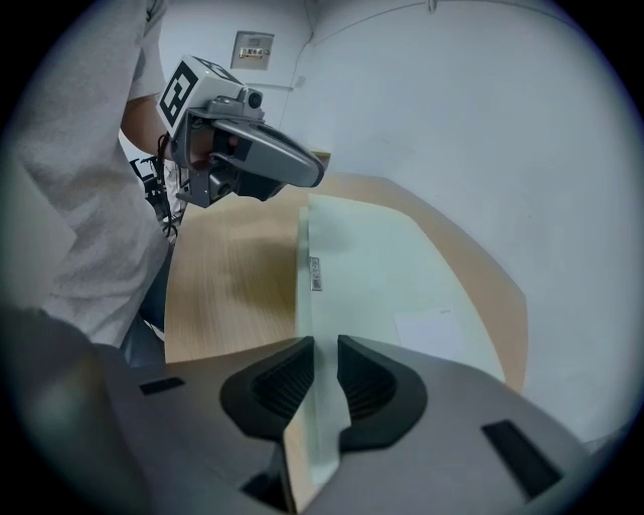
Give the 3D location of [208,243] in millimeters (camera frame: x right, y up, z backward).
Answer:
(-216, 32, -243)

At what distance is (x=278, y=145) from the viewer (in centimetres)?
10.9

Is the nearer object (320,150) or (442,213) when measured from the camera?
(442,213)

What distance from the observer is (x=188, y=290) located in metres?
0.178

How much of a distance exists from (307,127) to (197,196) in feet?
6.950

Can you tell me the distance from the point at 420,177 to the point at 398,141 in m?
0.284

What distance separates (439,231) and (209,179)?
66.1 cm

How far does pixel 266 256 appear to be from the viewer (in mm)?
250

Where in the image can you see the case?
(381, 271)

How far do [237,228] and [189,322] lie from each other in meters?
0.199

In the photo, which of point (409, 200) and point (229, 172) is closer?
point (229, 172)

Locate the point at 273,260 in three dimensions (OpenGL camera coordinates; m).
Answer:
(-0.086, 0.002, -0.248)

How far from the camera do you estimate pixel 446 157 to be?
569 mm

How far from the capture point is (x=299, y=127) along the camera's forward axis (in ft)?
5.552

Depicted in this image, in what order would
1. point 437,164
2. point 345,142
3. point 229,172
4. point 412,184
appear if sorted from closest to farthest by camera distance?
point 229,172
point 437,164
point 412,184
point 345,142

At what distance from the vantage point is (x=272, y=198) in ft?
1.292

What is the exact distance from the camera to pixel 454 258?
388mm

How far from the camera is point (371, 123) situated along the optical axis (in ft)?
2.804
